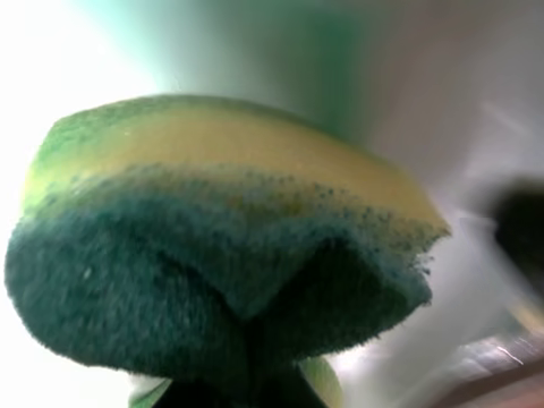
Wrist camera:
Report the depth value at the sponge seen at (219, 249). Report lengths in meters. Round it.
about 0.07 meters
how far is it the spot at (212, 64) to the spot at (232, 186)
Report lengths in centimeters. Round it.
about 3 centimeters
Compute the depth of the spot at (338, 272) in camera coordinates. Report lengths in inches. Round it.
about 3 inches
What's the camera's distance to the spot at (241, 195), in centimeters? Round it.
about 7 centimeters
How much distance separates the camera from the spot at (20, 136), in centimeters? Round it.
about 7 centimeters
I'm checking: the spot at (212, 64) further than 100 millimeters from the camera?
no
